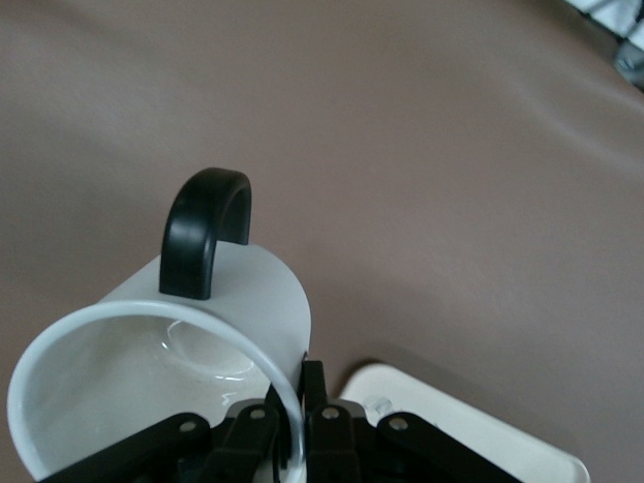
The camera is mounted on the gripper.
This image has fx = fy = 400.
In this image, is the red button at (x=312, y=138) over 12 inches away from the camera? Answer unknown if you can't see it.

unknown

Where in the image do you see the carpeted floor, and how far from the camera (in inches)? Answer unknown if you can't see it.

unknown

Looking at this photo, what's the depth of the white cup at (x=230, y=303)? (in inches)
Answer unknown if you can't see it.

5.2 inches

